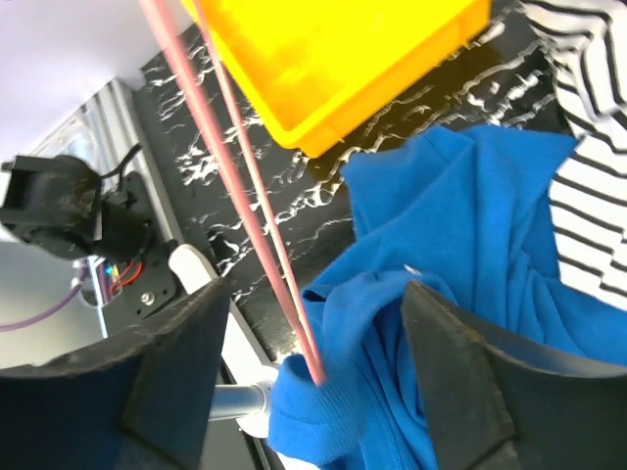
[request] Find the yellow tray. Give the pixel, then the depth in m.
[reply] (x=344, y=59), 0.43m
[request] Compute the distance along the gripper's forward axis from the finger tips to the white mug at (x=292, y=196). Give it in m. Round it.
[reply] I can't find the white mug in this picture.
